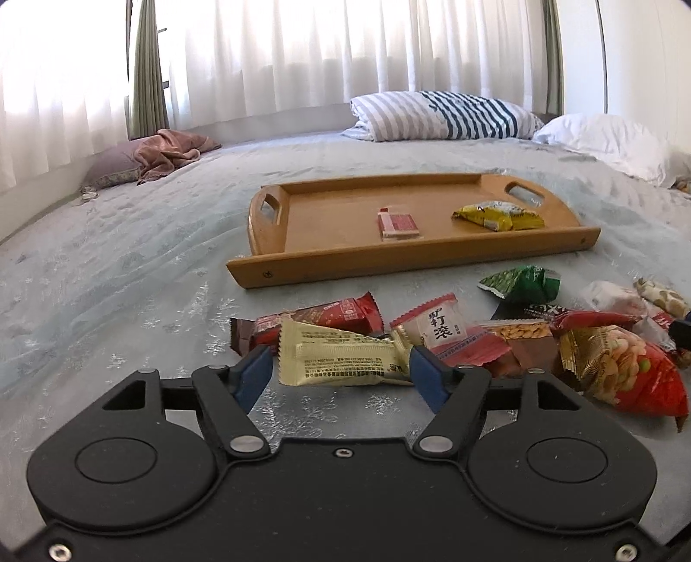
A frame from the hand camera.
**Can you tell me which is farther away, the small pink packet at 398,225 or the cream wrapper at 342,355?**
small pink packet

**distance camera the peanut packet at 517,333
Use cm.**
15.8

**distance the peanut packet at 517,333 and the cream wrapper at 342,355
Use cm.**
9.7

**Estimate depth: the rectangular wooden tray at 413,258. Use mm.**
260

